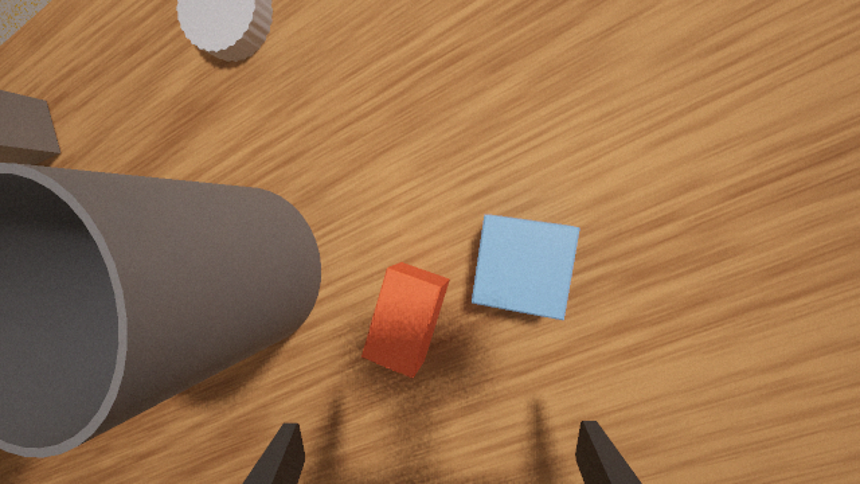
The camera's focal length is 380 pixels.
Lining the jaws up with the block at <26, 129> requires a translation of 24.4 centimeters left and 8.5 centimeters up.
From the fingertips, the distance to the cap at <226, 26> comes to 21.4 centimeters.
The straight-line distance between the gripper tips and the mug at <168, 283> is 9.9 centimeters.
